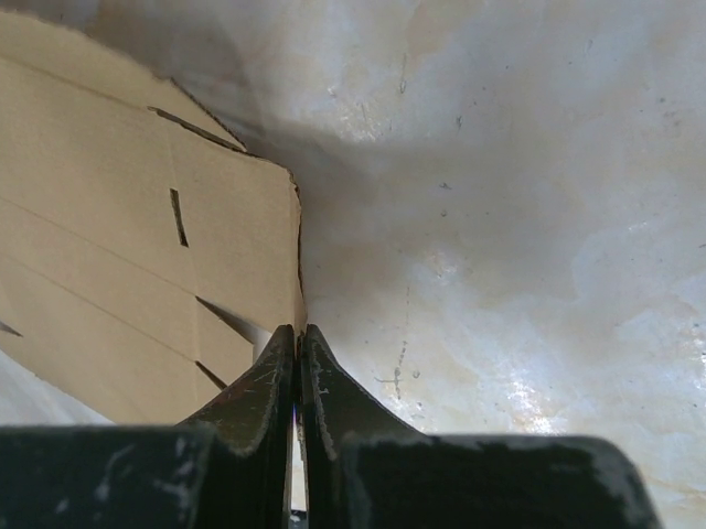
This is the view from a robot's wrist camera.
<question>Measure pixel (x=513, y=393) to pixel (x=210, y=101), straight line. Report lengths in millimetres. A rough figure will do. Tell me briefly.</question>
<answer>Looks like 141 mm.</answer>
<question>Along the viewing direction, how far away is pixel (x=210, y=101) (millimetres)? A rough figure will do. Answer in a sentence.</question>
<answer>Its depth is about 154 mm.</answer>
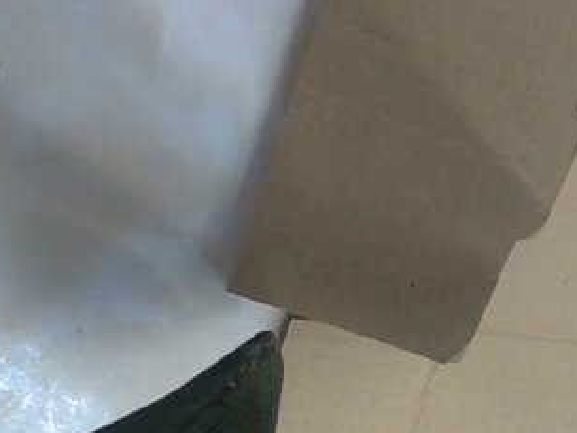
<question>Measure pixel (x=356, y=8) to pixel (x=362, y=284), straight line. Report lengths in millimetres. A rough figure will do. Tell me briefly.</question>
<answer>Looks like 56 mm.</answer>
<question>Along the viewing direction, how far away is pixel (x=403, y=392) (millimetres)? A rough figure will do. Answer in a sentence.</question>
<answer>Its depth is about 189 mm.</answer>
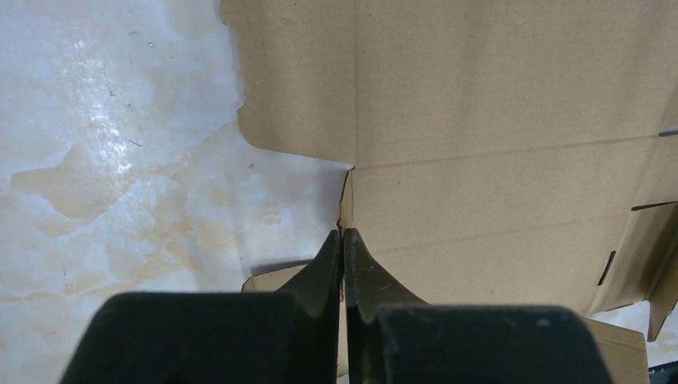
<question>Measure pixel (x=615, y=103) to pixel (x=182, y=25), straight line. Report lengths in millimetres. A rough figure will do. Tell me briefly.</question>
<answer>Looks like 202 mm.</answer>
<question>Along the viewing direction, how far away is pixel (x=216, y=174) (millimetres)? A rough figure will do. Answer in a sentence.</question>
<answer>Its depth is about 147 mm.</answer>
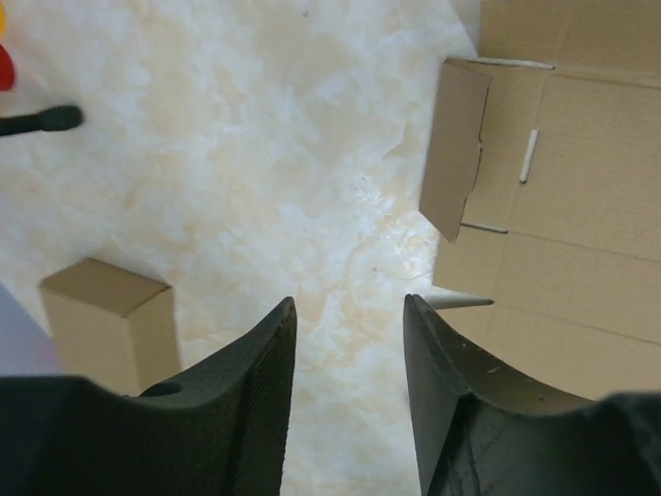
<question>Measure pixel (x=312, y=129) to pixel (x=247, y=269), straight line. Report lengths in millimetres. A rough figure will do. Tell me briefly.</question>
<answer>Looks like 127 mm.</answer>
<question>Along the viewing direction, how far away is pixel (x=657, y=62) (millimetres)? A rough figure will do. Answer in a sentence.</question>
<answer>Its depth is about 200 mm.</answer>
